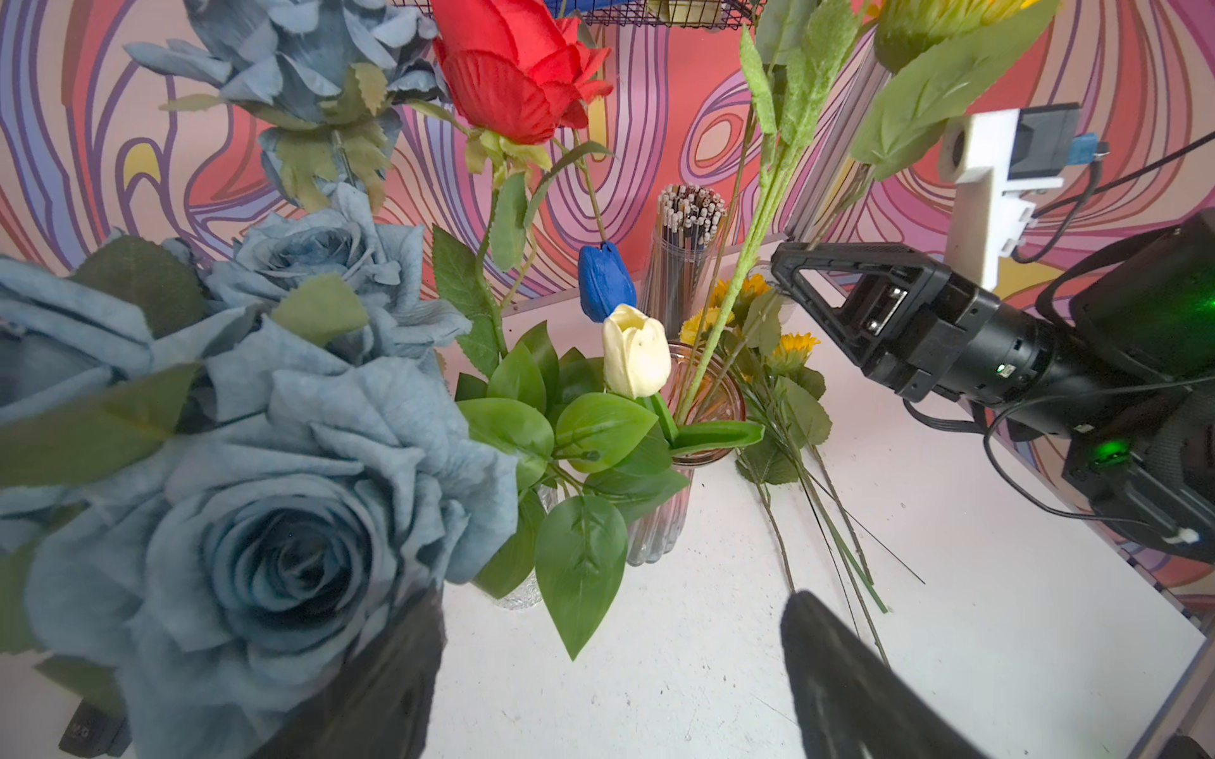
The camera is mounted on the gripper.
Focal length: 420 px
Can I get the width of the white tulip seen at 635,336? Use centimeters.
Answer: roughly 3.0 cm
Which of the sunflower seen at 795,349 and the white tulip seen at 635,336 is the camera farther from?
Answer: the sunflower
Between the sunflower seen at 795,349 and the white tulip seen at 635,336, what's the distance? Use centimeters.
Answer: roughly 43.5 cm
